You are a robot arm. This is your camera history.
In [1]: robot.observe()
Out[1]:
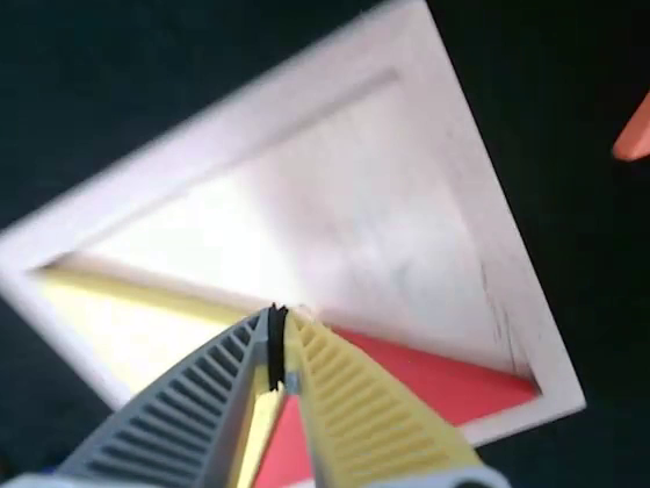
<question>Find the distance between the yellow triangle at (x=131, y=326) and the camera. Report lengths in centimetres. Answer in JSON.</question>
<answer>{"value_cm": 14.6}</answer>
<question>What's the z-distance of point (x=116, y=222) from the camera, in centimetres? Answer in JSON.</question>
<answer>{"value_cm": 13.2}</answer>
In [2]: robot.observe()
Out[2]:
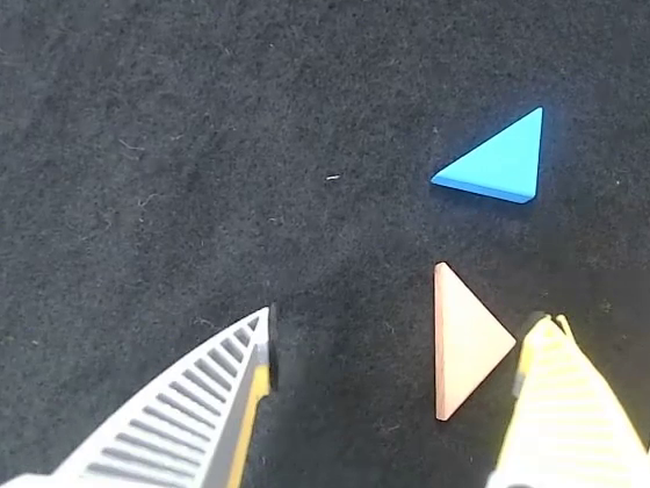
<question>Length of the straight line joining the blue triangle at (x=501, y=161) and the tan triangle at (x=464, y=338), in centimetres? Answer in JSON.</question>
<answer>{"value_cm": 6.0}</answer>
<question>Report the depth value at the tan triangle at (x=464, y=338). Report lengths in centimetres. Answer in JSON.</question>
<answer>{"value_cm": 16.6}</answer>
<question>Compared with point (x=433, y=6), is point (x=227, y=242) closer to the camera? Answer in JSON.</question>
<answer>{"value": true}</answer>
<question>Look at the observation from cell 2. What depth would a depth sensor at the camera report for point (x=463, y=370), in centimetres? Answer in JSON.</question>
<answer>{"value_cm": 16.4}</answer>
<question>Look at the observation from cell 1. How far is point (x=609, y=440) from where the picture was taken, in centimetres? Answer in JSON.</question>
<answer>{"value_cm": 16.9}</answer>
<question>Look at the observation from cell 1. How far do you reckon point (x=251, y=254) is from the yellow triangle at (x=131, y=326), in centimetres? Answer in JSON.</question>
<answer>{"value_cm": 4.2}</answer>
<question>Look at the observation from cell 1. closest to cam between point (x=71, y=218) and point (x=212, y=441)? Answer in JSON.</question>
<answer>{"value": "point (x=212, y=441)"}</answer>
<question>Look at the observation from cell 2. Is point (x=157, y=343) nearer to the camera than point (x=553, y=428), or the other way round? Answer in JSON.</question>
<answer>{"value": "point (x=553, y=428)"}</answer>
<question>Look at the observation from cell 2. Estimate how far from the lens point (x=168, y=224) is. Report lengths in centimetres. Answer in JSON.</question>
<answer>{"value_cm": 16.4}</answer>
